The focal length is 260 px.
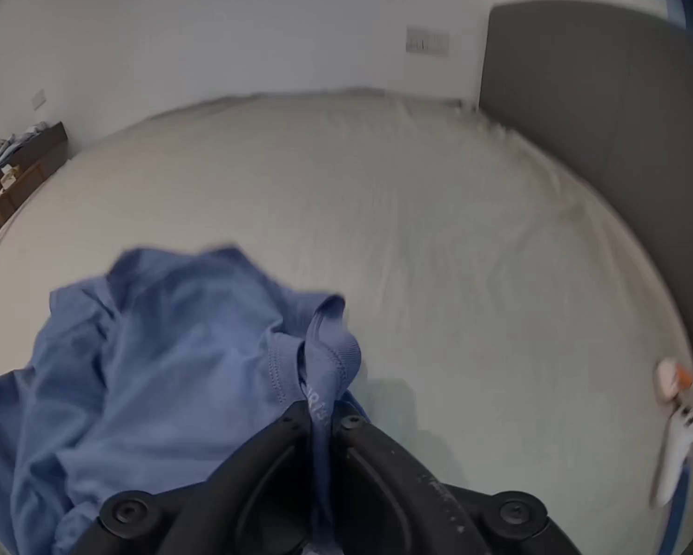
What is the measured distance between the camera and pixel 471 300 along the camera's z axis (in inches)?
8.69

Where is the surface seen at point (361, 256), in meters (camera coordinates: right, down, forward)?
(0.015, -0.020, 0.251)

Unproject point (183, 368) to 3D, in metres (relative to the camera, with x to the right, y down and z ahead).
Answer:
(-0.118, 0.065, 0.159)

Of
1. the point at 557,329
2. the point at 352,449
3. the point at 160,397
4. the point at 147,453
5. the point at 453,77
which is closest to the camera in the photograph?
the point at 352,449

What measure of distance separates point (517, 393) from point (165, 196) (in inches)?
19.65

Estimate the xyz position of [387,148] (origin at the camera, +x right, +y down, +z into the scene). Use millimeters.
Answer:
(77, -232, 440)

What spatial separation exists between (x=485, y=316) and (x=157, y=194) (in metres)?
0.48

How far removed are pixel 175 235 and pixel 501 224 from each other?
0.41 m

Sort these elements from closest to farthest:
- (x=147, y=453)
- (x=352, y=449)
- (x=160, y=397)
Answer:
(x=352, y=449) → (x=147, y=453) → (x=160, y=397)

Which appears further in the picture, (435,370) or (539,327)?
(539,327)

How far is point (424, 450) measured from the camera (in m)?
0.14

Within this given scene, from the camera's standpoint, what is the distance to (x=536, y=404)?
156 millimetres

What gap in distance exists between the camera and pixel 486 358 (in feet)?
0.60

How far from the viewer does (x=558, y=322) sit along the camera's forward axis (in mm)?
204

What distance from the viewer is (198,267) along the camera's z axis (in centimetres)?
20.2

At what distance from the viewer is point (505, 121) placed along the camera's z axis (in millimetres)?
724

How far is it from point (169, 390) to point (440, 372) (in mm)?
196

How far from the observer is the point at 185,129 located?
623mm

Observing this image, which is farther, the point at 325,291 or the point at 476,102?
the point at 476,102

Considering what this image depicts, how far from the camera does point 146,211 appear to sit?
0.31 m

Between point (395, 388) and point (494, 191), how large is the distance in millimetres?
344

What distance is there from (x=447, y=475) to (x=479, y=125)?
855 mm

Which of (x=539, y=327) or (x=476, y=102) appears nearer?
(x=539, y=327)
